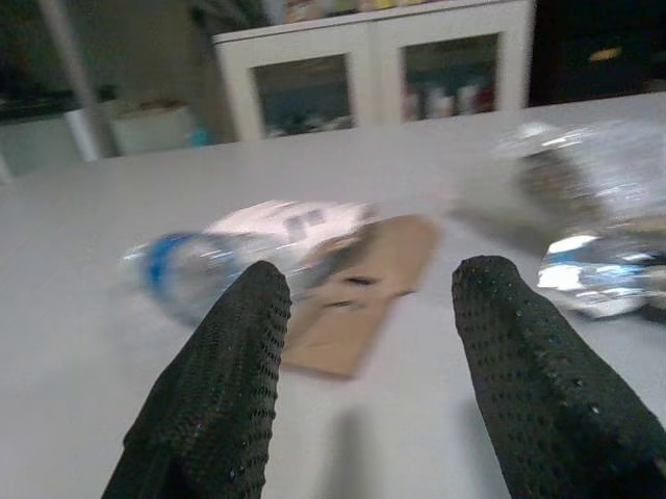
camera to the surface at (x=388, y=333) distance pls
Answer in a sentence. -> The picture puts the surface at (x=388, y=333) at a depth of 21.5 cm.
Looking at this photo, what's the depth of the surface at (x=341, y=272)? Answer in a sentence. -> Measured from the camera, the surface at (x=341, y=272) is 26.6 cm away.
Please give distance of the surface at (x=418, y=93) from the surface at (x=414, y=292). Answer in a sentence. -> The actual distance between the surface at (x=418, y=93) and the surface at (x=414, y=292) is close to 93.9 cm.
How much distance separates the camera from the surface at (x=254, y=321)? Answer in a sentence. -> The surface at (x=254, y=321) sits 7.5 cm from the camera.
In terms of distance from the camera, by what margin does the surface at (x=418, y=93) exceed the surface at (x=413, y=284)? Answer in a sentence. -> From the viewpoint, the surface at (x=418, y=93) is farther than the surface at (x=413, y=284) by approximately 81.4 cm.
